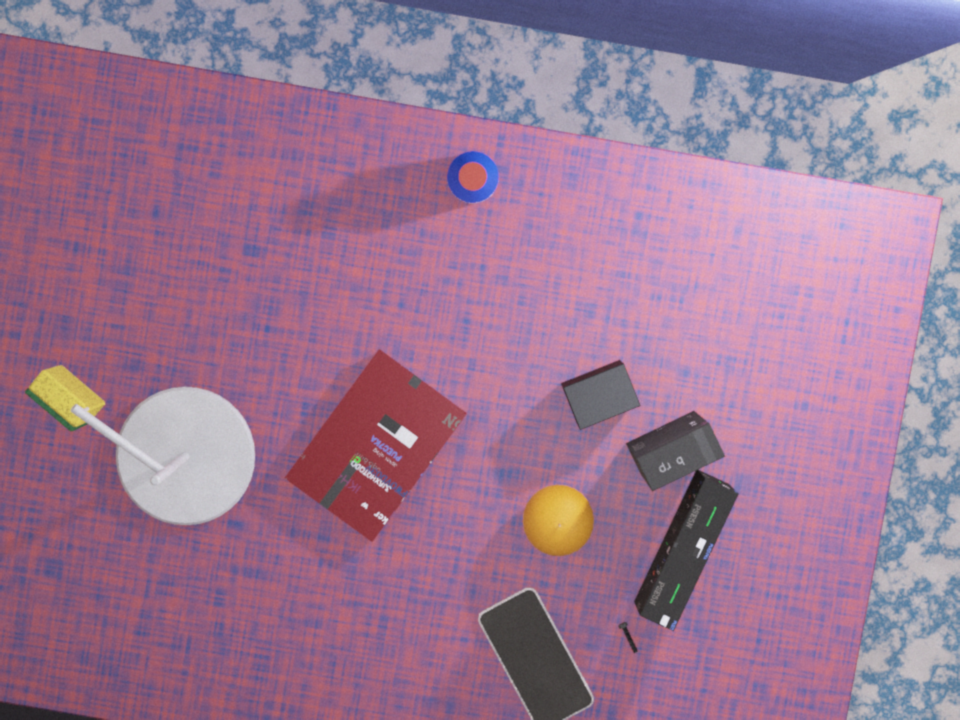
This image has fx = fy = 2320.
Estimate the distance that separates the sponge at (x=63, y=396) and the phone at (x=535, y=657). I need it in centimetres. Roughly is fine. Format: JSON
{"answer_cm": 61}
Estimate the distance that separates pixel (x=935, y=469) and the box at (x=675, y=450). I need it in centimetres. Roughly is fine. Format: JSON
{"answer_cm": 121}
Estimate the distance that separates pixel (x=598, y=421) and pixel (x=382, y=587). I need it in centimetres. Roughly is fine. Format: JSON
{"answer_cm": 32}
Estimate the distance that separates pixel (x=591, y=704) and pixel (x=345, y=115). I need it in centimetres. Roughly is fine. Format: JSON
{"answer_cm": 72}
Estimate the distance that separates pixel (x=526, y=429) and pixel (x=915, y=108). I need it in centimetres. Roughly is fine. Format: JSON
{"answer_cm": 117}
